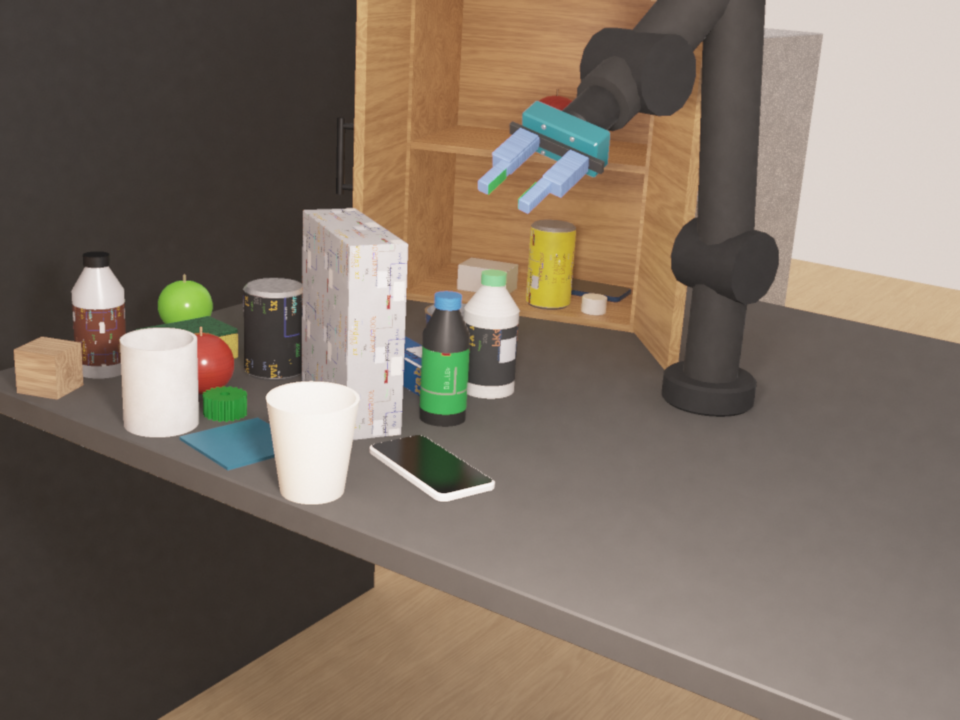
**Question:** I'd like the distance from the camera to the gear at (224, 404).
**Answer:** 4.3 ft.

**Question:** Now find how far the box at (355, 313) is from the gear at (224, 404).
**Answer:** 0.6 ft.

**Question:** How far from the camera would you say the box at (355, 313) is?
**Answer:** 4.1 ft.

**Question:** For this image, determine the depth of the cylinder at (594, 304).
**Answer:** 5.7 ft.

